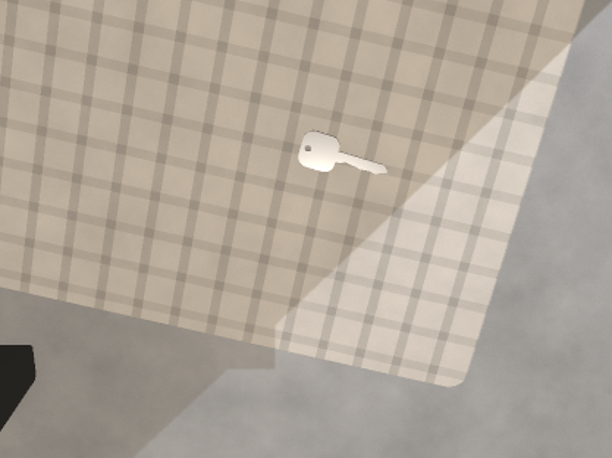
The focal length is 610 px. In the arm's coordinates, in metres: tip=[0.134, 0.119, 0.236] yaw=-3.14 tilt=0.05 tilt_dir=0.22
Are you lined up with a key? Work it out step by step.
Key: pixel (330, 154)
Going straight down, the gripper lands at: (351, 118)
Gap right in the picture ≈ -0.013 m
Gap up in the picture ≈ -0.022 m
Picture right, in the arm's axes = (cos(yaw), sin(yaw)) = (cos(-3.14), sin(-3.14)) = (-1.000, -0.002)
Picture up, in the arm's axes = (-sin(yaw), cos(yaw)) = (0.002, -1.000)
Move = gap right * picture right + gap up * picture up = -0.013 * (-1.000, -0.002) + (-0.022) * (0.002, -1.000) = (0.013, 0.022) m
Target = tip + move = (0.134, 0.119) + (0.013, 0.022) = (0.147, 0.141) m
Length of the move = sqrt(0.013^2 + 0.022^2) = 0.026 m
Lined up (within 0.02 m)? 0.026 >= 0.02, so no
